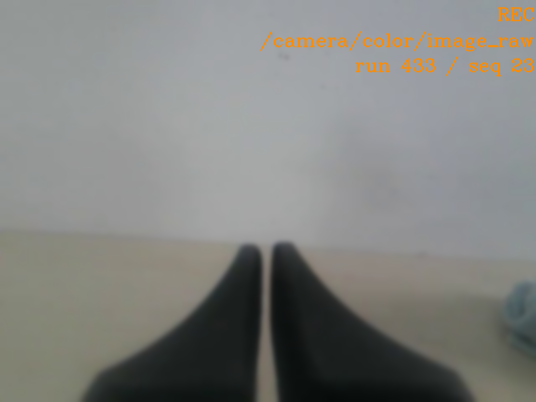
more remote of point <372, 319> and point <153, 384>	point <372, 319>
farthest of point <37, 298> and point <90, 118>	point <90, 118>
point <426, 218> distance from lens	671 mm
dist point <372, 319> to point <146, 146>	395 mm
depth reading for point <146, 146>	616 mm
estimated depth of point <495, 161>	634 mm
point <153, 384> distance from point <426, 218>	678 mm
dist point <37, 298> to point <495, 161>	654 mm
